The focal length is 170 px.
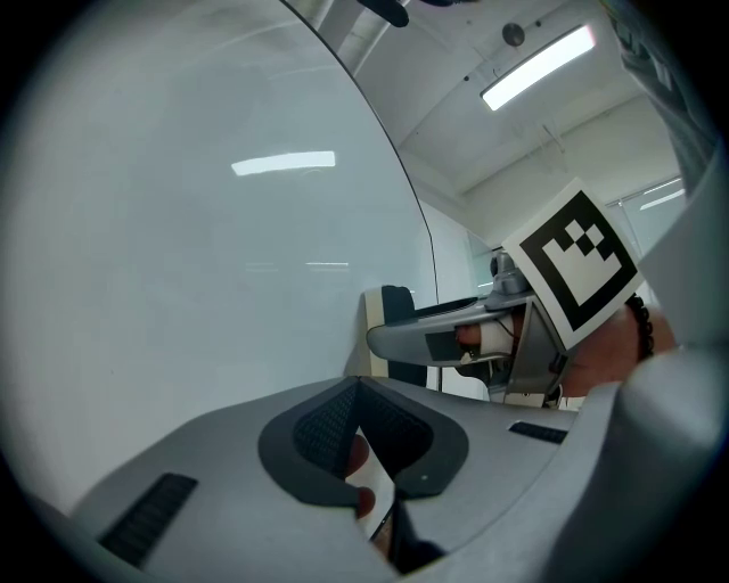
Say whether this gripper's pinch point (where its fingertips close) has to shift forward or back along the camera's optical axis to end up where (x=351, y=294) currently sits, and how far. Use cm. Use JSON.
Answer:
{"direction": "forward", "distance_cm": 4.5}

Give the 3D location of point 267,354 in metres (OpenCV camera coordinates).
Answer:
(-0.051, 0.033, 0.079)

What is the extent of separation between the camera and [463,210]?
2.572 metres

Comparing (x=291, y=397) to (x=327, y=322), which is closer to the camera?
(x=291, y=397)

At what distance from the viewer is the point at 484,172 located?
205.1 centimetres

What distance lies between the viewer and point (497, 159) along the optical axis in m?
1.777

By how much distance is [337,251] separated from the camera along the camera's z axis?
14.2 cm

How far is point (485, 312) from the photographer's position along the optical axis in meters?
0.096

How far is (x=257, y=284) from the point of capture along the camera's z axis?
80mm

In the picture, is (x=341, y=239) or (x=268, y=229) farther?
(x=341, y=239)

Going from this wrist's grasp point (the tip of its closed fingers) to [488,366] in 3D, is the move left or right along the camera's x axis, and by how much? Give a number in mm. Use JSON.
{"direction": "right", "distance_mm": 108}

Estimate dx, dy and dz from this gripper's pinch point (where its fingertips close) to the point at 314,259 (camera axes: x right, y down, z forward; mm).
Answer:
(-43, -76, 7)

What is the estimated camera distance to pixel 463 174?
216.3cm

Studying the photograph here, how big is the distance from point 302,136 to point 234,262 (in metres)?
0.122

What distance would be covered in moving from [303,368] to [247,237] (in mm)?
82

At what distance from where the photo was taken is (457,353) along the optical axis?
0.110 meters

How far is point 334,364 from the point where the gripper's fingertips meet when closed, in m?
0.035

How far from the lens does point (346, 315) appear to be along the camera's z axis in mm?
146

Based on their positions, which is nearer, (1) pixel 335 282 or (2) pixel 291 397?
(2) pixel 291 397

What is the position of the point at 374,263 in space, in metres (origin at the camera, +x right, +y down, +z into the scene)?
(0.012, -0.034, 0.206)

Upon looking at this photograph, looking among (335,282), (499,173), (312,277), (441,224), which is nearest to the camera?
(312,277)

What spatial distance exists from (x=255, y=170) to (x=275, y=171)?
1.5 cm

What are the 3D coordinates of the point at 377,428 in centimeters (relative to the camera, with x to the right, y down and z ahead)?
(0.7, 7.8, 8.2)

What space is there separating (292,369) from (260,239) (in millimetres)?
76

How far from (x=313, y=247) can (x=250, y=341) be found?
0.073m

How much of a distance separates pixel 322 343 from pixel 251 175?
115 millimetres

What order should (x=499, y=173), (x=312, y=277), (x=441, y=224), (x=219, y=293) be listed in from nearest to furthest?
(x=219, y=293), (x=312, y=277), (x=441, y=224), (x=499, y=173)
